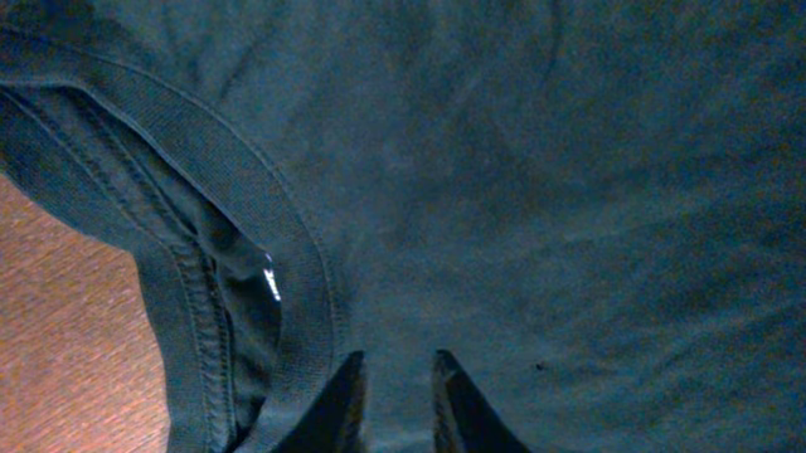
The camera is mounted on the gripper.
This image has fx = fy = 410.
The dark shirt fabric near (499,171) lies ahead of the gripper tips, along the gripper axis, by 0.044 m.
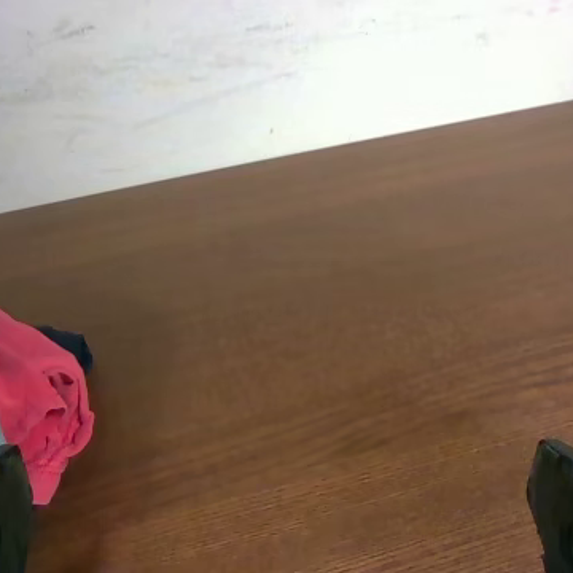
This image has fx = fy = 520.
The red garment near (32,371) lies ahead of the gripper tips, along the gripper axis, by 0.153 m.
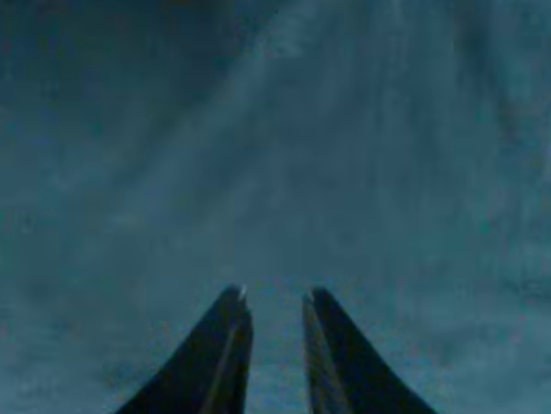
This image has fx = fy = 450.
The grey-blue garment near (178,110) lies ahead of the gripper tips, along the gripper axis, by 0.125 m.
